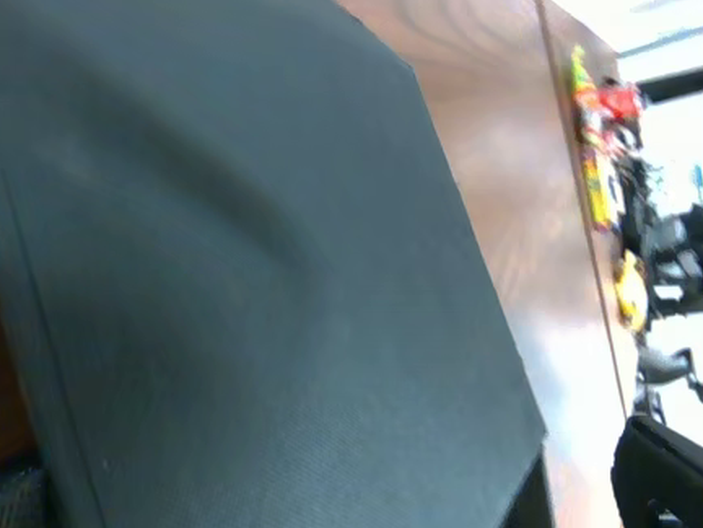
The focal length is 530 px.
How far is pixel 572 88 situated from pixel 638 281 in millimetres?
453

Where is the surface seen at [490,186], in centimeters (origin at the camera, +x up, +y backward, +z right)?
(7.2, -48.5, 12.9)

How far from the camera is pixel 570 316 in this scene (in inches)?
27.49

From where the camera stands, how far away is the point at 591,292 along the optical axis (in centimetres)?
85.3

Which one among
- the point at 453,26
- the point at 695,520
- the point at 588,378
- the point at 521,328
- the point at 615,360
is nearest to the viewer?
the point at 695,520

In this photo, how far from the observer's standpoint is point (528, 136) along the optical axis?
0.634 metres

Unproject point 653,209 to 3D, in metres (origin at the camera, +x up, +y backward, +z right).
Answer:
(0.163, -1.544, 0.903)

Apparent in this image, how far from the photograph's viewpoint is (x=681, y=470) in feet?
0.241

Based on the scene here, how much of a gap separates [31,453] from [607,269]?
110.0cm

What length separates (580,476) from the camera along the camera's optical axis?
2.043 feet

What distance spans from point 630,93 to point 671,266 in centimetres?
65.5

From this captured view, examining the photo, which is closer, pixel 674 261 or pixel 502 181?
pixel 502 181

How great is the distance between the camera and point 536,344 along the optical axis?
0.539 meters

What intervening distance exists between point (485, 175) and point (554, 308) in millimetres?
235

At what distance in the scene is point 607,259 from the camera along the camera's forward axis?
3.421 ft

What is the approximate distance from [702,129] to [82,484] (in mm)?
2182

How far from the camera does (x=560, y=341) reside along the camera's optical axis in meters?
0.628

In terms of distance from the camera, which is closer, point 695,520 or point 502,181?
point 695,520

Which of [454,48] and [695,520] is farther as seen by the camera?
[454,48]

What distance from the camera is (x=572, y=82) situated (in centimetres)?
98.4

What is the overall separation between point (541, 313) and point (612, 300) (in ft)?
1.761

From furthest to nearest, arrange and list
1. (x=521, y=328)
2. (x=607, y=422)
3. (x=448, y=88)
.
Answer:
(x=607, y=422) → (x=521, y=328) → (x=448, y=88)

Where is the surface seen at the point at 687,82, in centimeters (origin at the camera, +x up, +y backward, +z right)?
(54.3, -152.9, 100.5)
